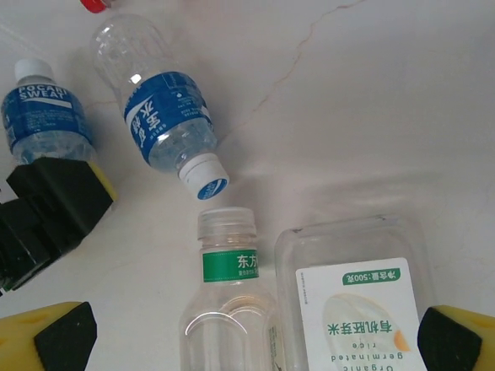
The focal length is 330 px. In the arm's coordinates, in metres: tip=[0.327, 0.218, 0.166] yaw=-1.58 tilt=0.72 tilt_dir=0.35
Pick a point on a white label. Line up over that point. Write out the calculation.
White label: at (354, 312)
Going straight down, the gripper lands at: (308, 294)
Gap right in the picture: about 0.024 m
Gap up in the picture: about -0.009 m
Picture right, in the arm's axes = (cos(yaw), sin(yaw)) = (cos(-1.58), sin(-1.58)) = (-0.009, -1.000)
Picture up, in the arm's axes = (-sin(yaw), cos(yaw)) = (1.000, -0.009)
Move = gap right * picture right + gap up * picture up = 0.024 * (-0.009, -1.000) + (-0.009) * (1.000, -0.009) = (-0.009, -0.024) m
New position = tip + move = (0.327, 0.218) + (-0.009, -0.024) = (0.318, 0.194) m
Length of the move = sqrt((-0.009)^2 + (-0.024)^2) = 0.026 m
Lined up before moving (within 0.02 m)? 0.026 >= 0.02, so no
